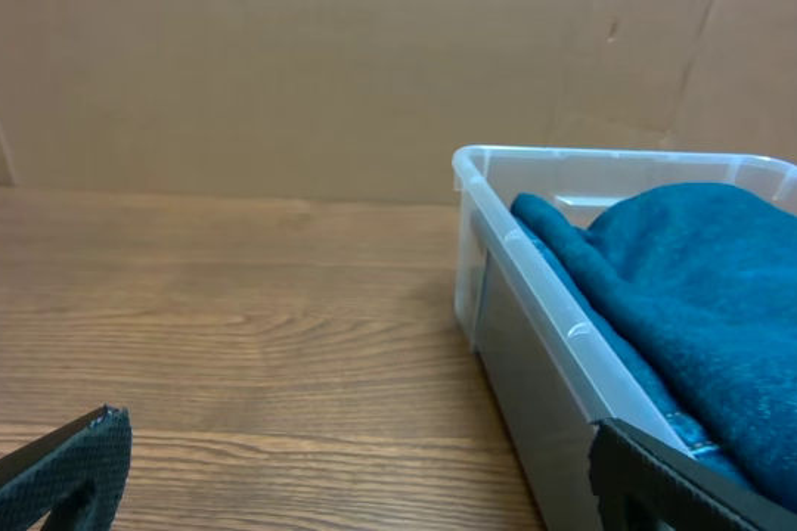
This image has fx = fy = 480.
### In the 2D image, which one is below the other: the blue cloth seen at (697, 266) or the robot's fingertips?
The robot's fingertips.

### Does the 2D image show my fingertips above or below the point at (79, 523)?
Above.

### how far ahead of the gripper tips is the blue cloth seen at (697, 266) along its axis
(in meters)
0.179 m.

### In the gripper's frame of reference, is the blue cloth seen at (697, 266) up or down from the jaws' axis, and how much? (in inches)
Down: 1.9 in.

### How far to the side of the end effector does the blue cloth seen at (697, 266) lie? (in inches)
Right: 7.8 in.

